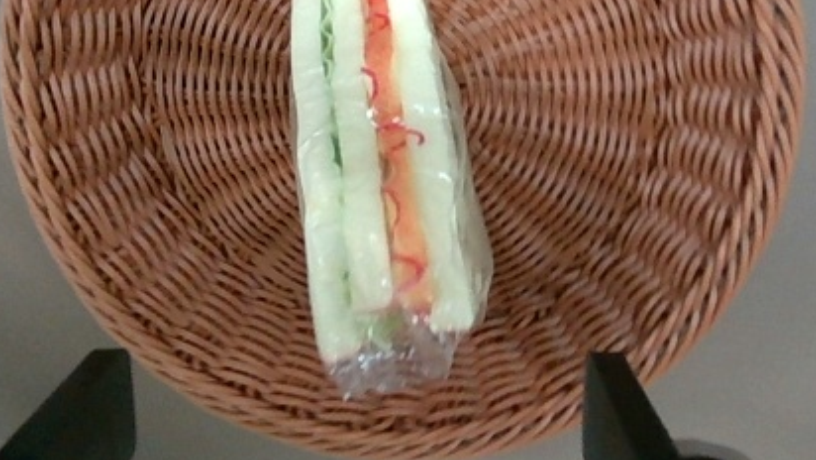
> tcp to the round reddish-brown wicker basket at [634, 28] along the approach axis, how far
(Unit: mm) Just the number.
155
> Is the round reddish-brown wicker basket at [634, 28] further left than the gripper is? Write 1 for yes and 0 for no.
0
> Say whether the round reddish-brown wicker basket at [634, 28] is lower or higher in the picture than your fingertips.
higher
